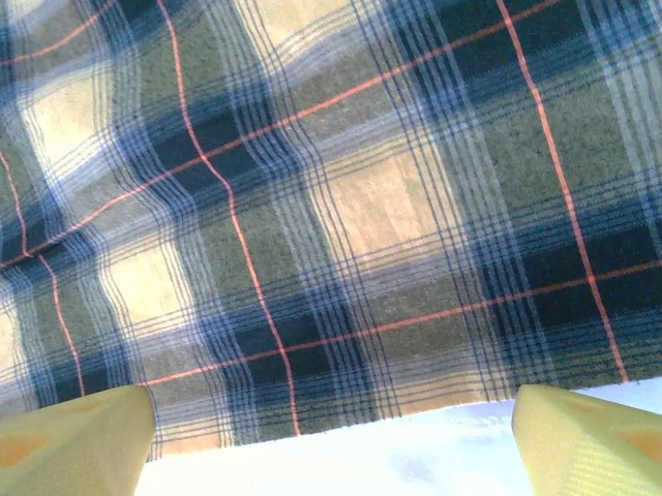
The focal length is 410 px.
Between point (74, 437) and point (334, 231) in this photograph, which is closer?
point (74, 437)

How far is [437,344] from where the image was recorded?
173 mm

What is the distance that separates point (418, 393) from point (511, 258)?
0.230 ft

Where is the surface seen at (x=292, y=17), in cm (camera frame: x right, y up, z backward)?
(-1.7, 10.4, -17.8)

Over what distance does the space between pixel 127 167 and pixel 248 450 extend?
0.525 feet

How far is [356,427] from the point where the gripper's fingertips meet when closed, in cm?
10.7

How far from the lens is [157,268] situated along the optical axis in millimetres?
213

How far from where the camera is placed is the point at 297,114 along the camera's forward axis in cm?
18.3

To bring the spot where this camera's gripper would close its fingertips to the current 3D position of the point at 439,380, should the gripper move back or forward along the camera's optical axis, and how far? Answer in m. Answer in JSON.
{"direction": "forward", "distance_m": 0.081}

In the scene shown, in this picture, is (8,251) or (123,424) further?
(8,251)

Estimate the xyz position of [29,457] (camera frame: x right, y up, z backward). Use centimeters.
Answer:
(-4.7, -3.2, -6.3)

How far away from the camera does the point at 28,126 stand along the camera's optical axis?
23.3 cm

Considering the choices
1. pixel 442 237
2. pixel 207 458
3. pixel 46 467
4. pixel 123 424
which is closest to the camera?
pixel 46 467

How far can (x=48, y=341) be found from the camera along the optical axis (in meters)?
0.253

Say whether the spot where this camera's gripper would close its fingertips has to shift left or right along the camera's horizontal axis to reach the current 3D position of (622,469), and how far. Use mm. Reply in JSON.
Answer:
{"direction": "right", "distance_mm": 44}

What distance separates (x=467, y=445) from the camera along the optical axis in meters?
0.173

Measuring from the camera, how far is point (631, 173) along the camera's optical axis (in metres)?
0.143

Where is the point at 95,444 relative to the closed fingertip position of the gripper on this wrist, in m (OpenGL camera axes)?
(-0.043, 0.001, 0.021)

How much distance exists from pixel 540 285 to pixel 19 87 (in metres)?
0.294

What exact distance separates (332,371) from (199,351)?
0.074 meters

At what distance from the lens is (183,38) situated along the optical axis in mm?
198

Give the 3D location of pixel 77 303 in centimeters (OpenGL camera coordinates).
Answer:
(-14.9, -3.0, -23.7)

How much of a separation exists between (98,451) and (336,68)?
6.30 inches

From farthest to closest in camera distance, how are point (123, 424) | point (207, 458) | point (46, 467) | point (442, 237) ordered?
point (207, 458)
point (442, 237)
point (123, 424)
point (46, 467)

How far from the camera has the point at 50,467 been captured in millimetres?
61

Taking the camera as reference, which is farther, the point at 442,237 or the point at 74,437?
the point at 442,237

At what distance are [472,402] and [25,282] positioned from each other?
0.263 meters
